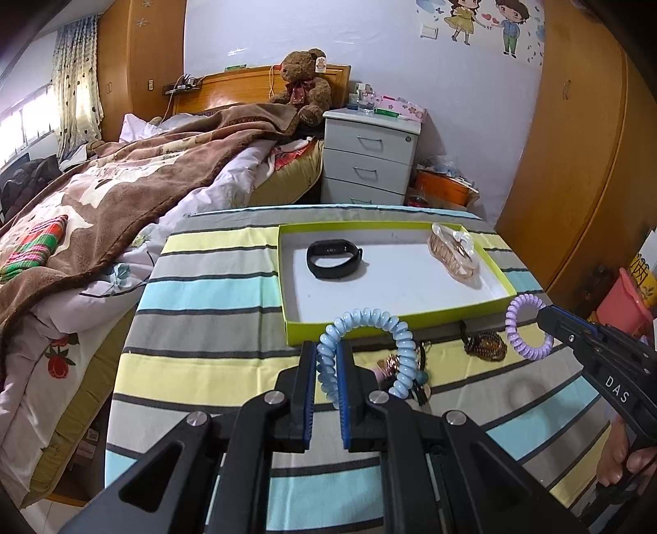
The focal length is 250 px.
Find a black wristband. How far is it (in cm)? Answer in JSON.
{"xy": [331, 247], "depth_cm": 30.0}
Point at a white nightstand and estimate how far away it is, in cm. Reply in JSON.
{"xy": [368, 149], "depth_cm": 90.9}
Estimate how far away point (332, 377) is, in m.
0.116
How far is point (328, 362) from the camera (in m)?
0.117
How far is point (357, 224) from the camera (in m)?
0.316
